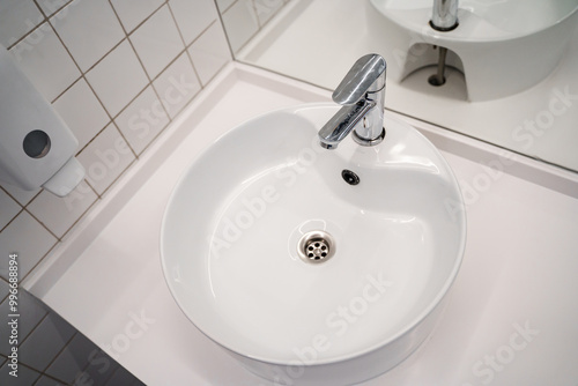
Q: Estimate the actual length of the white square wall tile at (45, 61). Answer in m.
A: 0.091 m.
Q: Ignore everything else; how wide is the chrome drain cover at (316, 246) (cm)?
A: That'd be about 5.6 cm.
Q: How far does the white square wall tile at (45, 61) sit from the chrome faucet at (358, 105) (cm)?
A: 44.3 cm or so.
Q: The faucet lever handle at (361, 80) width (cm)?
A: Roughly 4.2 cm.
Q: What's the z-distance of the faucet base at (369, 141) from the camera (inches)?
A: Estimated at 37.6 in.
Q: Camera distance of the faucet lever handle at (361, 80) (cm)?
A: About 85.3 cm.
